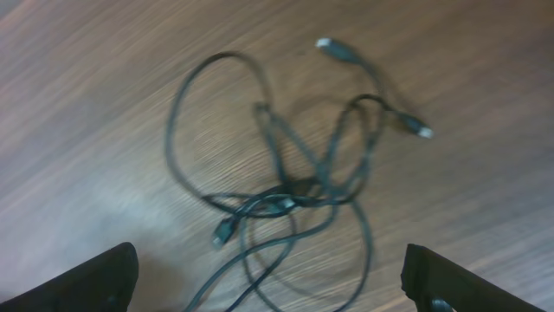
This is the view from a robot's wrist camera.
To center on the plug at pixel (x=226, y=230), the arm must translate left.
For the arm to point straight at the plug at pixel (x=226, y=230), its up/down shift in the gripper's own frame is 3.5 in down.
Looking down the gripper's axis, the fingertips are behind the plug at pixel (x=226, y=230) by 4.8 in.
